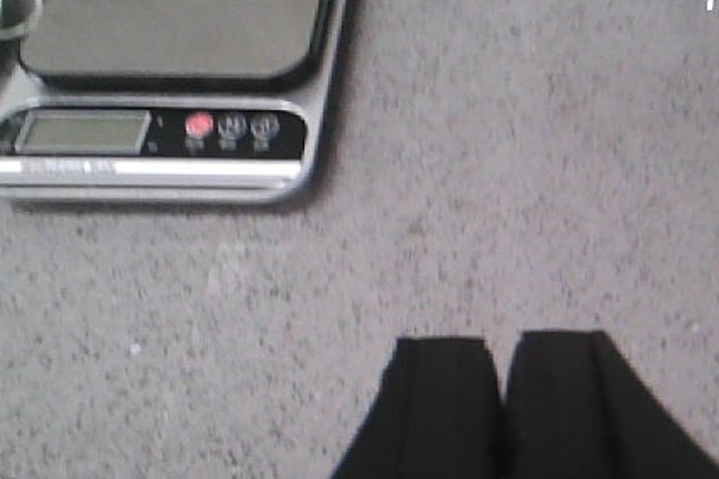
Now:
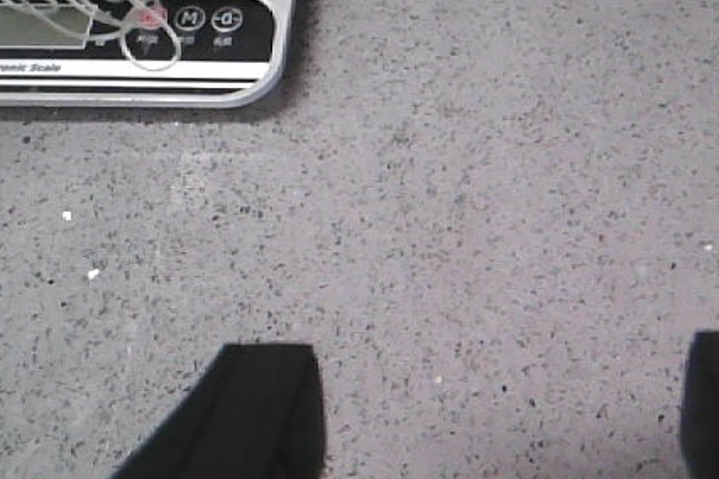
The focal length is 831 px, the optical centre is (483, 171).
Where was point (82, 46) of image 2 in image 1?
[136, 149]
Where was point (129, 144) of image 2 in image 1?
[172, 235]
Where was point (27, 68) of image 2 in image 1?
[87, 168]
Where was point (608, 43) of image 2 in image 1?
[601, 147]
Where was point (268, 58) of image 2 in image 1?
[300, 160]
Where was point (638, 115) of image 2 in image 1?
[629, 210]
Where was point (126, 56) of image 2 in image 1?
[175, 158]
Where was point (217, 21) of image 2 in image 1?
[256, 127]
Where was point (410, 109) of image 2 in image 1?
[424, 204]
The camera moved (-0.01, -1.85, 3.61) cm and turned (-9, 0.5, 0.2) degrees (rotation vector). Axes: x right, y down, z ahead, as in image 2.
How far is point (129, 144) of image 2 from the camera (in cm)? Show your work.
In image 1: (172, 235)
Lens distortion: small
With the camera's turn undone = (172, 235) rotated by (9, -0.5, -0.2) degrees = (164, 105)
Disparity in y = 105 - 144 = -39 px
Pixels from centre = 105 - 171 = -66 px
Depth = (focal length · move down - pixels from centre · move ahead) / disparity = (831 · (-1.85) - (-66) · 3.61) / (-39) = (-1537.35 - (-238.26)) / (-39) = -1299.09 / (-39) = 33.3 cm
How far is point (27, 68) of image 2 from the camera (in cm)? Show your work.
In image 1: (87, 168)
Lens distortion: small
With the camera's turn undone = (87, 168) rotated by (9, -0.5, -0.2) degrees = (73, 37)
Disparity in x = 73 - 27 = 46 px
Pixels from centre = 73 - 483 = -410 px
Depth = (focal length · move right - pixels from centre · move ahead) / disparity = (831 · (-0.01) - (-410) · 3.61) / 46 = (-8.31 - (-1480.1)) / 46 = 1471.79 / 46 = 32.0 cm
